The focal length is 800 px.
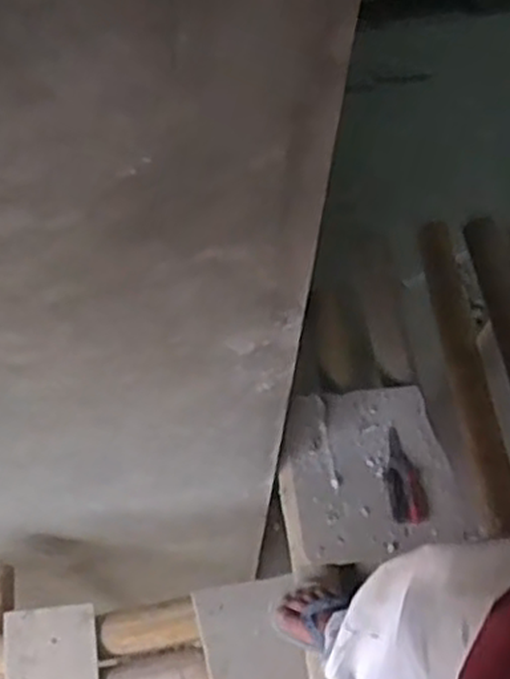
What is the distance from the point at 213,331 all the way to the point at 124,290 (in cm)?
16.1

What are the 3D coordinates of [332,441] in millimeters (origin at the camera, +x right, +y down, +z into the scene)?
(148, 198, 1569)

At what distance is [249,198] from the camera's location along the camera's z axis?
0.781m

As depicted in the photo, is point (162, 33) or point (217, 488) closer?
point (162, 33)

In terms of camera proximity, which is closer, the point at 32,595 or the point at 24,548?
the point at 24,548

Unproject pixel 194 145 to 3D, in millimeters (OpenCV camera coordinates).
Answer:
(-55, -175, 715)

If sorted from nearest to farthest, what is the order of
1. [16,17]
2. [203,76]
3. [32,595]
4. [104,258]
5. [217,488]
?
[16,17]
[203,76]
[104,258]
[217,488]
[32,595]

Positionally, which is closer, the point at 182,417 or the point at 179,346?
the point at 179,346

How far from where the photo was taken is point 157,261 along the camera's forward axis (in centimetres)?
85.4

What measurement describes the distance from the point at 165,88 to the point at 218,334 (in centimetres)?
42.0

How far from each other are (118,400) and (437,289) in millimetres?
1084

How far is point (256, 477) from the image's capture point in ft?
5.128

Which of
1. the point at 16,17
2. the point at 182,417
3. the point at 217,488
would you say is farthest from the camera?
the point at 217,488

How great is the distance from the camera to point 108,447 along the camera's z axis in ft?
4.370

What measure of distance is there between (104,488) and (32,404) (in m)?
0.412

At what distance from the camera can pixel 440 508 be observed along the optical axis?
60.52 inches

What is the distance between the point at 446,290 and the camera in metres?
2.034

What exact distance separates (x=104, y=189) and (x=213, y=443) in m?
0.705

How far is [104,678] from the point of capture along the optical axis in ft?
4.462

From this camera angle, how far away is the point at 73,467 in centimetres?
138.4

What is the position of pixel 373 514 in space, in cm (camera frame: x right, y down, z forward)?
(21.1, 31.6, 146.8)

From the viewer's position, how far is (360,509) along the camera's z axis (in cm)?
147.4

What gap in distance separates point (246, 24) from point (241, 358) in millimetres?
538
